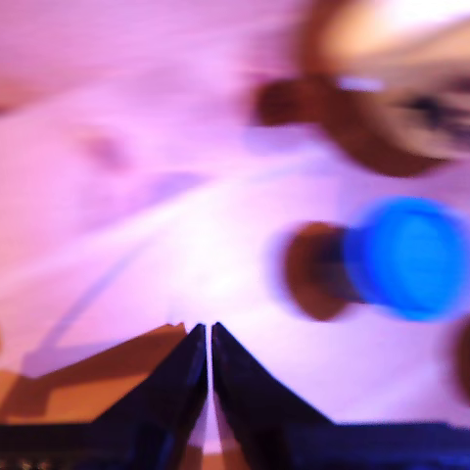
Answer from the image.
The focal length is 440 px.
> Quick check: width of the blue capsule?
Somewhere near 37mm.
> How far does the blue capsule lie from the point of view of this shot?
132mm, roughly.
